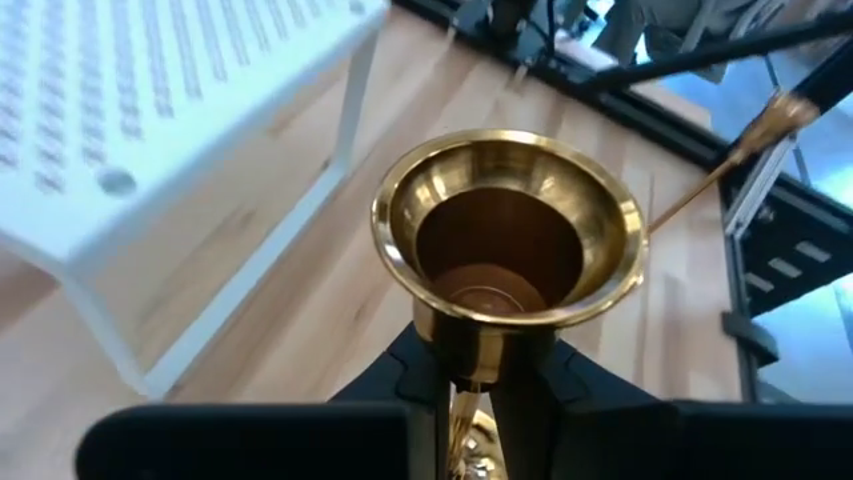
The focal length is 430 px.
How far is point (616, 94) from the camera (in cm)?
63.3
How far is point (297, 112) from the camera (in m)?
0.426
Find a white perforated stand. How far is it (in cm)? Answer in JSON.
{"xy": [143, 79], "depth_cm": 17.7}
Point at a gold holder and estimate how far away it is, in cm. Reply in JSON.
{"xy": [511, 238], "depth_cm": 9.3}
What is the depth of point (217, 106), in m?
0.177
